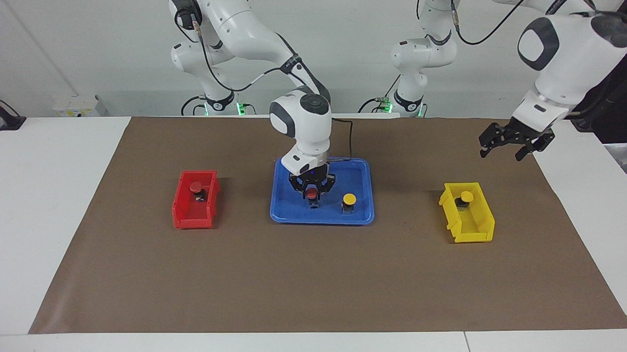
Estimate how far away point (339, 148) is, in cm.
114.6
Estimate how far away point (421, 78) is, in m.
1.208
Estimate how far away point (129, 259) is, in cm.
88.4
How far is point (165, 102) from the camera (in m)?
1.940
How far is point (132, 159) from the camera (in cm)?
110.1
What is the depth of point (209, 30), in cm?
97.2
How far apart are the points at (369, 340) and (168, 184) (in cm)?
80.2
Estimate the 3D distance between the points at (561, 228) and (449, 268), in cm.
42.6
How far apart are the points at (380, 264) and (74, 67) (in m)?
1.952
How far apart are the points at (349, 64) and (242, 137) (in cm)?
92.1
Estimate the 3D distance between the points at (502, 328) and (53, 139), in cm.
162.0
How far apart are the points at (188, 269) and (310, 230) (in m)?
0.375
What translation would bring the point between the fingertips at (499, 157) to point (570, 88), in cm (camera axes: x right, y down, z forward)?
-0.4, -11.3, -22.0
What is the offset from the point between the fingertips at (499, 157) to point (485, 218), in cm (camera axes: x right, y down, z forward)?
5.6, 18.2, 15.9
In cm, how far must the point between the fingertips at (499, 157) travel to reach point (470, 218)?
27.7
